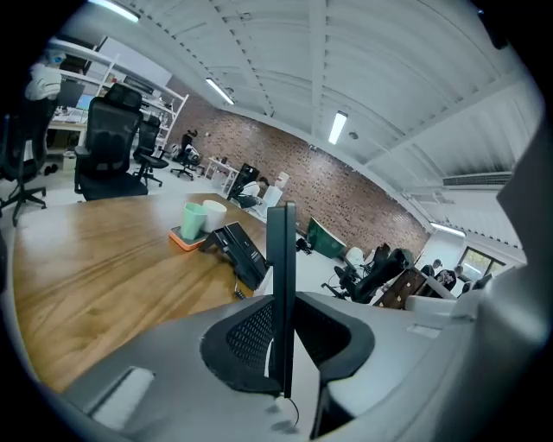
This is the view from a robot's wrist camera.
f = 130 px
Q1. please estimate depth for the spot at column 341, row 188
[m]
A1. 3.005 m

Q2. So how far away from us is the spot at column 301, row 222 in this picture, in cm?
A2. 332.5 cm

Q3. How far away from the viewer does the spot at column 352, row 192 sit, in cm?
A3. 296.2 cm

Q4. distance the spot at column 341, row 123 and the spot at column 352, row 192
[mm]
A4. 1758 mm

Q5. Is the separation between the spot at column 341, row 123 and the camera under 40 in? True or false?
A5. False

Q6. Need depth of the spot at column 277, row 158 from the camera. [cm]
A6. 320.5 cm

